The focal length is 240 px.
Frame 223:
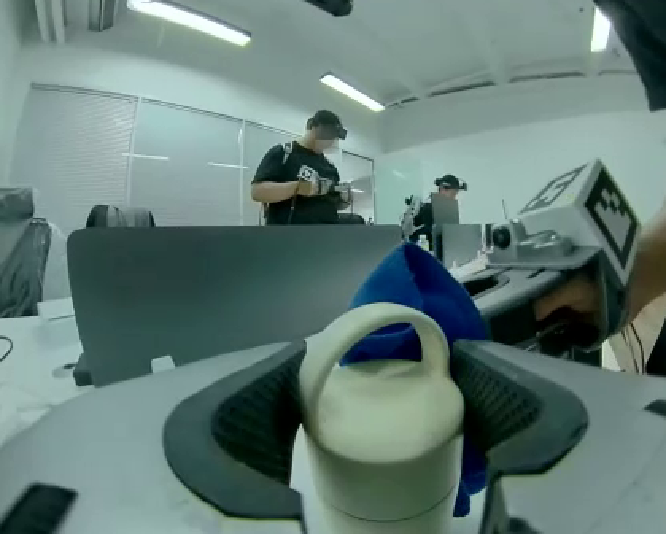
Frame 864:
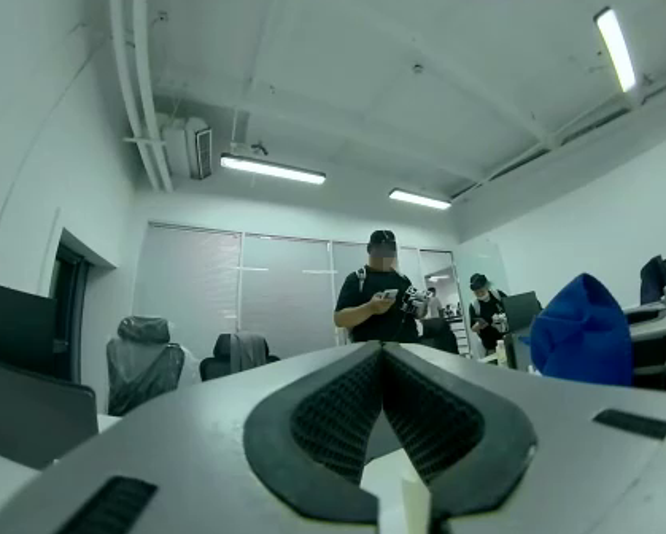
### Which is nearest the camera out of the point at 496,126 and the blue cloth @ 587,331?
The blue cloth @ 587,331.

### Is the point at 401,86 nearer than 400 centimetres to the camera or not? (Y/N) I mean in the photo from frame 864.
Y.

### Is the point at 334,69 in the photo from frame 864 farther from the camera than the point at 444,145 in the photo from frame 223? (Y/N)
N.

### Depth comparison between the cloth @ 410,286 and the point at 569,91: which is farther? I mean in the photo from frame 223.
The point at 569,91.

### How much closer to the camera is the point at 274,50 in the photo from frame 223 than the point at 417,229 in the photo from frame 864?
159 centimetres.

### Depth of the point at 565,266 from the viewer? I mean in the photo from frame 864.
About 253 centimetres.

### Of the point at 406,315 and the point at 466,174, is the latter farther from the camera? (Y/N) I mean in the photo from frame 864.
Y.

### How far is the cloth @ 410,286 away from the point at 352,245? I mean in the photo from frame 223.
About 50 centimetres.

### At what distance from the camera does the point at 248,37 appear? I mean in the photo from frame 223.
About 157 centimetres.

